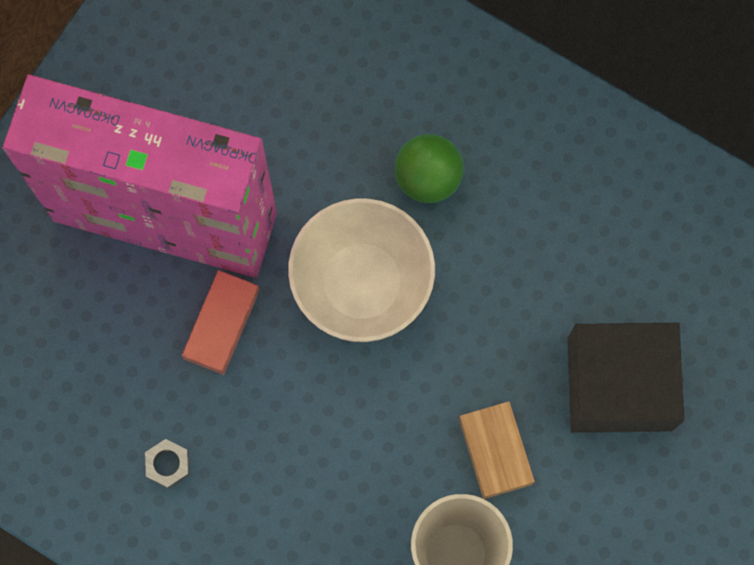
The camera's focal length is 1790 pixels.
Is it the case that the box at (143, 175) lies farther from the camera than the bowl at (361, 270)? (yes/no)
no
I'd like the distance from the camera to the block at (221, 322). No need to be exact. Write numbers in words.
one hundred thirty-nine centimetres
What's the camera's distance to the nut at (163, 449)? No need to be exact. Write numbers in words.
one hundred thirty-seven centimetres
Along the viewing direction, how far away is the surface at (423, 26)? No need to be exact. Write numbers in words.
one hundred forty-seven centimetres
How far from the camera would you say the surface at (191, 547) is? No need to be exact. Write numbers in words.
one hundred thirty-seven centimetres
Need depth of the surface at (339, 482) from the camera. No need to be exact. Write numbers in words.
one hundred thirty-nine centimetres
